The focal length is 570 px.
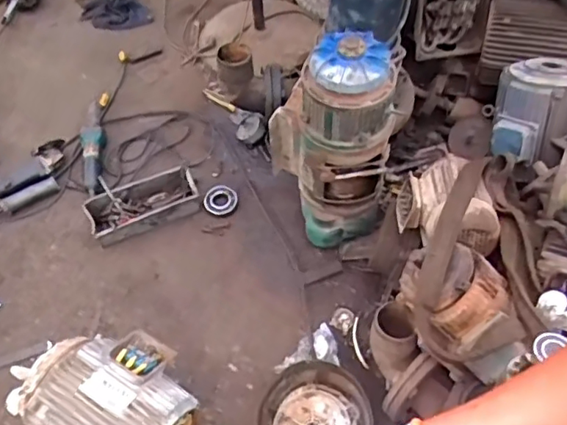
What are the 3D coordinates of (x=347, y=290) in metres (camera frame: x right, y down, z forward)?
(0.166, 0.204, 1.501)

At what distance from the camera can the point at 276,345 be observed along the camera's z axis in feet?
4.708

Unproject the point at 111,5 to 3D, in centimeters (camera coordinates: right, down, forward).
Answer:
(-66.2, -79.7, 219.0)

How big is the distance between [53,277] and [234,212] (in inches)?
20.58

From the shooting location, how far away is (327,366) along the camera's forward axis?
51.42 inches

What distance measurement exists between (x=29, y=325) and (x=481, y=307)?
113.0 cm

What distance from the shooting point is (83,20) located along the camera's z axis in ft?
7.354

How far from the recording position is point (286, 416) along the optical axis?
132.4cm

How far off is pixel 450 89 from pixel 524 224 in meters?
0.619

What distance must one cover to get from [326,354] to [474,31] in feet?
3.200

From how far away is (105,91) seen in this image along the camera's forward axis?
6.280ft

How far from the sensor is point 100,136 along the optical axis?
1759 millimetres

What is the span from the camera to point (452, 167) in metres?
1.284

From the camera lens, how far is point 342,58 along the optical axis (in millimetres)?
1144

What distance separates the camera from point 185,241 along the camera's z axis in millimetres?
1645

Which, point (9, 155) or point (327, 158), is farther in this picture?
point (9, 155)

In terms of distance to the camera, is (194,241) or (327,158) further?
(194,241)

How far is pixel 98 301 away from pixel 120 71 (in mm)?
858

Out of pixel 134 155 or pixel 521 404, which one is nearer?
pixel 521 404

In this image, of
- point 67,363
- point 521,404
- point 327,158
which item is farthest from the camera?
point 327,158

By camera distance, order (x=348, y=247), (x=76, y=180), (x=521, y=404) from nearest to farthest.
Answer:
(x=521, y=404) → (x=348, y=247) → (x=76, y=180)

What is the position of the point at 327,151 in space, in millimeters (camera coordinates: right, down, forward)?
(99, -138, 1294)

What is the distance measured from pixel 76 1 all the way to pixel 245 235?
133.7 cm
